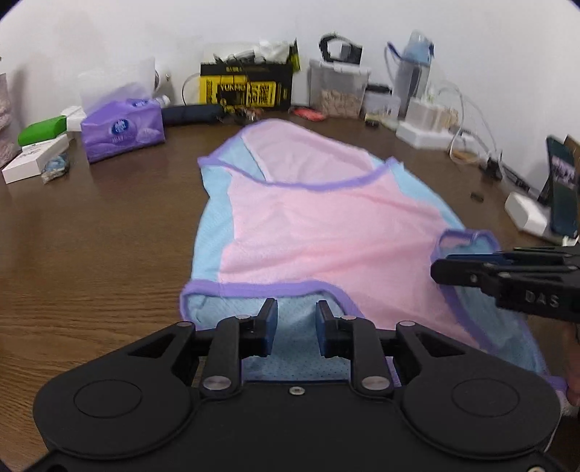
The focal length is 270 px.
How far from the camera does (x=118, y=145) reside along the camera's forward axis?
303 mm

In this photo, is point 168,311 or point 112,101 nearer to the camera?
point 168,311

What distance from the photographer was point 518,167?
31.78 inches

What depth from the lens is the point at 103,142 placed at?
0.935 feet

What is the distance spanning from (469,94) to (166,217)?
850 millimetres

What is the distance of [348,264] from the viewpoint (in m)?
0.194

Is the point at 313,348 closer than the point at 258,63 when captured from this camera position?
Yes

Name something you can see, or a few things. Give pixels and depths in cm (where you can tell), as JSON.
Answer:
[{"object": "green box", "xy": [40, 129]}, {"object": "clear food container", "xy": [339, 91]}, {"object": "yellow-and-black box", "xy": [247, 87], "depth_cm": 45.8}, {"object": "purple tissue pack", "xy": [121, 131], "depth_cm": 29.5}, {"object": "propped phone", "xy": [562, 192]}, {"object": "garment", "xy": [319, 232], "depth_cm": 21.8}]

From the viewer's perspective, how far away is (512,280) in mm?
114

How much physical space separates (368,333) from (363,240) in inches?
5.42

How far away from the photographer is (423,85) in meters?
0.530

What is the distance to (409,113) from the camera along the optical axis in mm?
453

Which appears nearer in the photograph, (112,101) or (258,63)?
(112,101)

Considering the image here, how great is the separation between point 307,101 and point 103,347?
0.604 m

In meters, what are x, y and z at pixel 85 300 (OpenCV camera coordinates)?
(-0.148, 0.044, 0.140)

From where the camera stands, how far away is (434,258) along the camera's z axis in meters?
0.205

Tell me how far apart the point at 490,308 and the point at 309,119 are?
442 millimetres

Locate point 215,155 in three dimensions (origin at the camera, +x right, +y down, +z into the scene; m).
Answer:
(-0.103, -0.102, 0.314)
